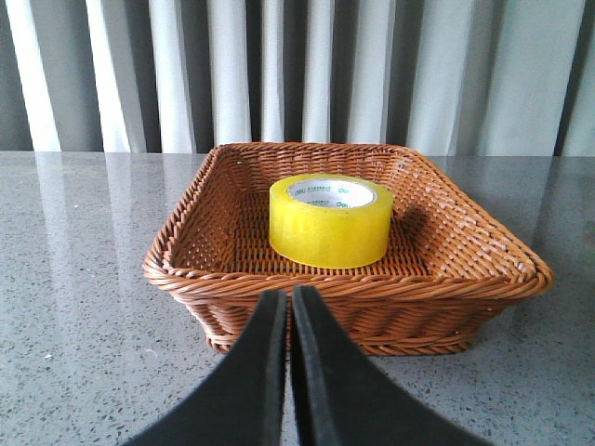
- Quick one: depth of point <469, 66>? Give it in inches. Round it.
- Maybe 29 in.
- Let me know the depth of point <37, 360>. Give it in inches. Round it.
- I'd estimate 11 in.
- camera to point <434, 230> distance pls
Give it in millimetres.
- Looks like 405 mm.
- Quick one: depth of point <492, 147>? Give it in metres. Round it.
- Close to 0.81 m.
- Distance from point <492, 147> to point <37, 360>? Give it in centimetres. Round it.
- ~75 cm
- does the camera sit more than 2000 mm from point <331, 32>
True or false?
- False.
